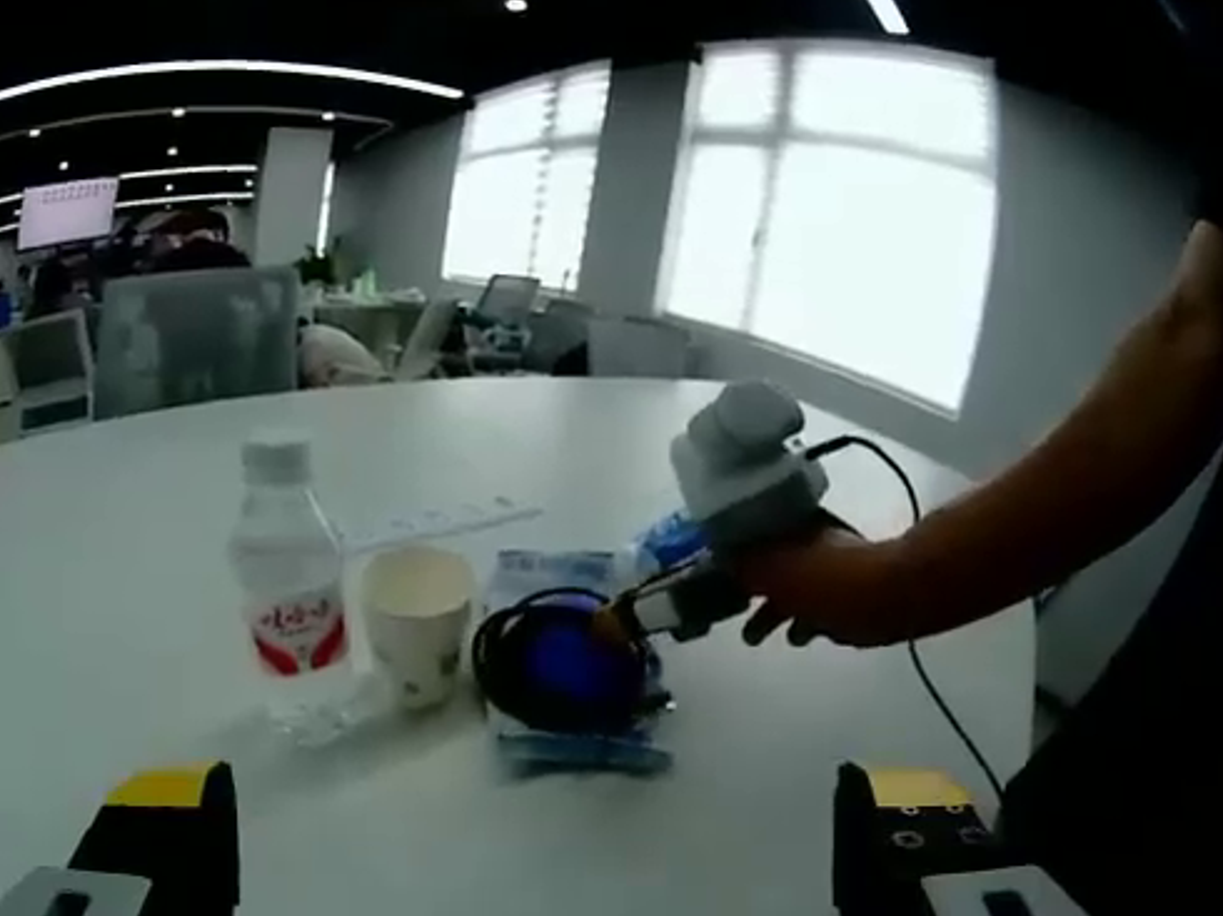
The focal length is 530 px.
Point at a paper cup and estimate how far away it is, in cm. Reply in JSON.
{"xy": [418, 585], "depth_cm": 31.4}
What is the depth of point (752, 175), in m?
2.30
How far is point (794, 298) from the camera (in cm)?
232.7
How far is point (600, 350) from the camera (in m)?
1.76
